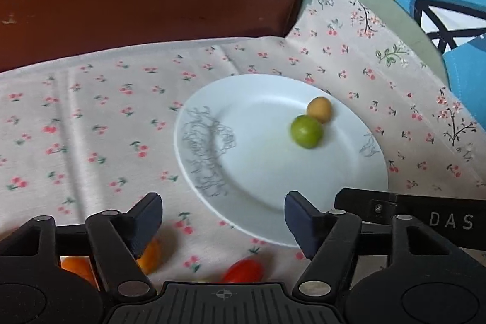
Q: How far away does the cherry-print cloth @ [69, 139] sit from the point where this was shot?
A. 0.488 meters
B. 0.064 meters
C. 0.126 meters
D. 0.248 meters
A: D
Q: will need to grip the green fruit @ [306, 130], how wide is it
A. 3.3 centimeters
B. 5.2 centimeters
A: A
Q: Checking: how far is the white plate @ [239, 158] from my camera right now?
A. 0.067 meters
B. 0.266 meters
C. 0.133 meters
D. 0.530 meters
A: B
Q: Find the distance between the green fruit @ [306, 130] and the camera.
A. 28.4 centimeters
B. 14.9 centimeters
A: A
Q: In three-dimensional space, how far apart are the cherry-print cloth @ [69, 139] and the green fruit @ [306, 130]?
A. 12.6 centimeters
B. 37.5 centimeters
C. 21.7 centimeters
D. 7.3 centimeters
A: C
